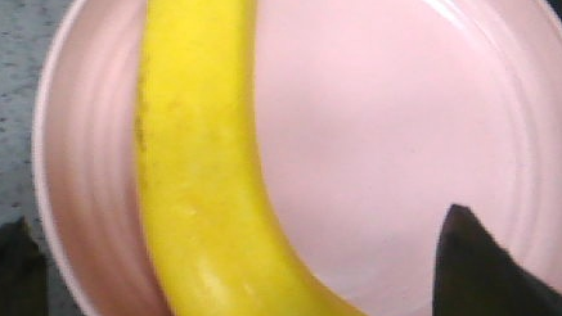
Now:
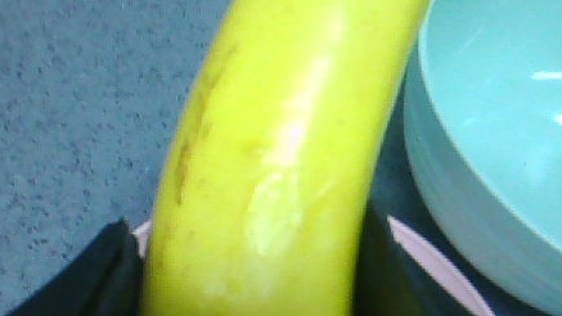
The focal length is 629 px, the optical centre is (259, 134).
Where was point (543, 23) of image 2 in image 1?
out of view
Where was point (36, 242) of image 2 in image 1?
out of view
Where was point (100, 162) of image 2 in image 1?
out of view
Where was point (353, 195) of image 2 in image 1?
moved
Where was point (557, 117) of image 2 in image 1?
out of view
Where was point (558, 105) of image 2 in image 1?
out of view
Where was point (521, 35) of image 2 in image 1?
out of view
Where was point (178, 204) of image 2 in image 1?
moved
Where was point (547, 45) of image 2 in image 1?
out of view
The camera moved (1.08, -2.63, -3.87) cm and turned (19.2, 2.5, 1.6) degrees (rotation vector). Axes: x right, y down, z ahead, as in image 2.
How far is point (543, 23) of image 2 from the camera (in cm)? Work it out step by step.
In image 1: out of view, so can't triangulate
Depth by eye ≈ 34.9 cm
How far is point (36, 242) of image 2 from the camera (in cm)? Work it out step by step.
In image 1: out of view, so can't triangulate
Depth by eye ≈ 28.6 cm
